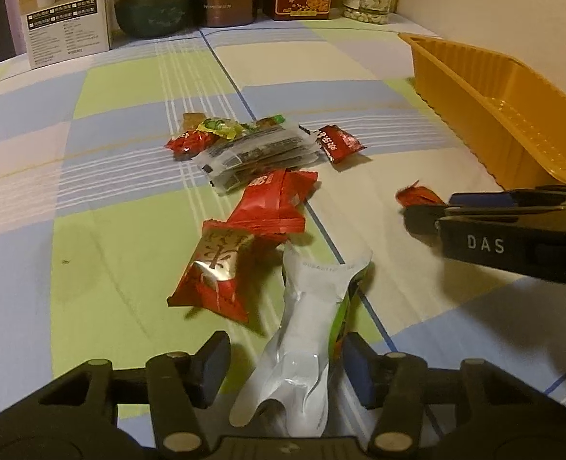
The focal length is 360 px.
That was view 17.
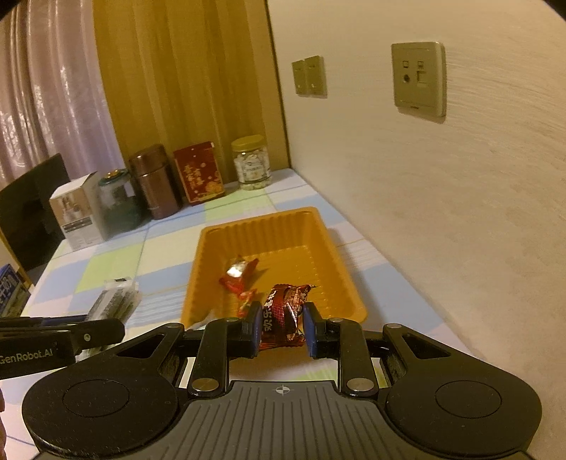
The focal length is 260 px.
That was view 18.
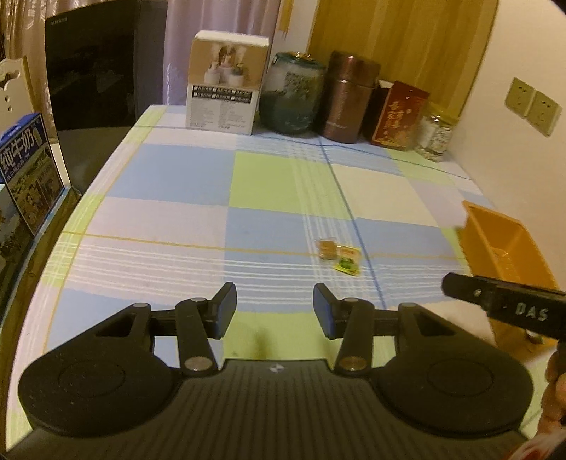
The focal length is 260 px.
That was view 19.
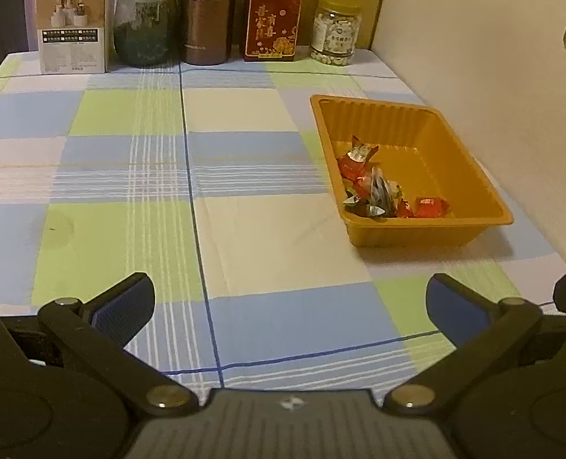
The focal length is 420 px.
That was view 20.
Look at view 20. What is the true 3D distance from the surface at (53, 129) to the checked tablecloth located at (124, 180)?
A straight line from the surface at (53, 129) to the checked tablecloth located at (124, 180) would be 0.173 m long.

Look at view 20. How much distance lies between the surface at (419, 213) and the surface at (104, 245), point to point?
The real-world distance between the surface at (419, 213) and the surface at (104, 245) is approximately 0.364 m.

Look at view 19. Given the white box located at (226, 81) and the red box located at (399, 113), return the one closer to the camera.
Of the white box located at (226, 81) and the red box located at (399, 113), nearest the camera position is the white box.

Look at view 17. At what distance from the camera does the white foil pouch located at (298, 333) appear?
The scene depth at the white foil pouch located at (298, 333) is 0.149 m.

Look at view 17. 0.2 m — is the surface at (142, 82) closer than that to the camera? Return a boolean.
False

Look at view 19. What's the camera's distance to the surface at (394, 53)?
The estimated depth of the surface at (394, 53) from the camera is 0.489 m.

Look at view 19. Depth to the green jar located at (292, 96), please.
The green jar located at (292, 96) lies at roughly 0.463 m from the camera.

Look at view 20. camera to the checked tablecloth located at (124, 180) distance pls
The scene depth at the checked tablecloth located at (124, 180) is 0.495 m.

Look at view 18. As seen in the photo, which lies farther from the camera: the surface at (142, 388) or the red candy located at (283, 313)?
For the surface at (142, 388) versus the red candy located at (283, 313), the deeper object is the red candy located at (283, 313).

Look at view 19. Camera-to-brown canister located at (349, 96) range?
From the lens, the brown canister located at (349, 96) is about 0.478 m away.

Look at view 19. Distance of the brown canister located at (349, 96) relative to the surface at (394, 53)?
The surface at (394, 53) and the brown canister located at (349, 96) sit about 0.200 m from each other.

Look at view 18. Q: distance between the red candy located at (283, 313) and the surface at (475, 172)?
Going straight from the red candy located at (283, 313) to the surface at (475, 172) covers 0.227 m.

